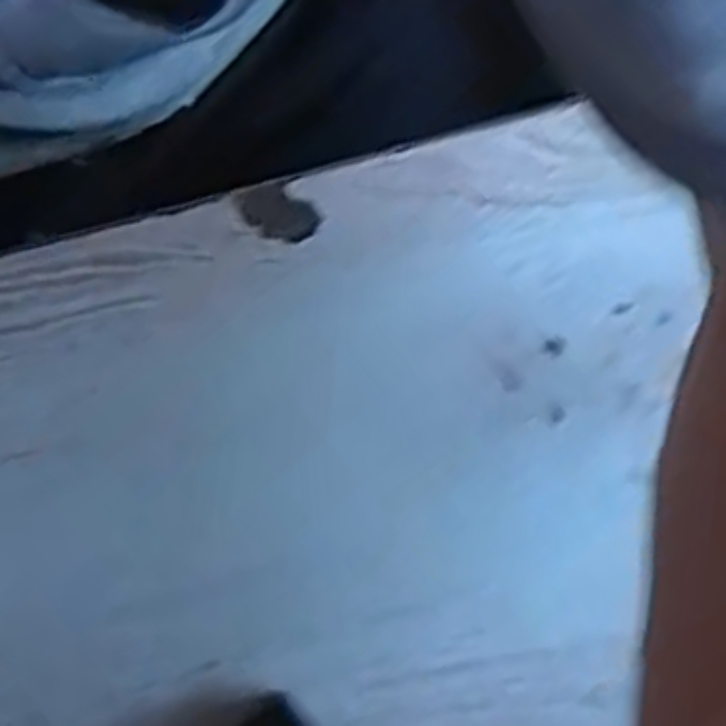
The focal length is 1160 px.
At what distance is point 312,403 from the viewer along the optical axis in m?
0.363

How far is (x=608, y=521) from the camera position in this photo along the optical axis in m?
0.358

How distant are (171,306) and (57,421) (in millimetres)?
50

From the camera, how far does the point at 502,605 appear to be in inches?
13.88

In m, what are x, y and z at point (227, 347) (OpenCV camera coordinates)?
(-0.043, -0.005, 0.367)

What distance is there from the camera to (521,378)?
36.6cm

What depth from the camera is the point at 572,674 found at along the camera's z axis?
1.154 feet

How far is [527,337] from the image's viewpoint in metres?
0.369

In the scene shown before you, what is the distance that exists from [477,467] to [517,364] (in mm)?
35

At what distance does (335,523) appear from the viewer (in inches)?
13.98

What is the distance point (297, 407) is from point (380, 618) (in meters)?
0.070

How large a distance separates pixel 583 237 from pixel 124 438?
16.0 cm

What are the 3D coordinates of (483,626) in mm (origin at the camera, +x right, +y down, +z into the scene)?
(36, 80, 351)

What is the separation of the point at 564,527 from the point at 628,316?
71 mm

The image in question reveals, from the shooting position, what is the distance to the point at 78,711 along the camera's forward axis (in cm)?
34.3

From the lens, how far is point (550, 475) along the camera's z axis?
36.1 centimetres

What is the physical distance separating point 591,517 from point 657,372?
0.051m

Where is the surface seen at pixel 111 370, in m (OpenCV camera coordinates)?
(-0.079, 0.002, 0.365)
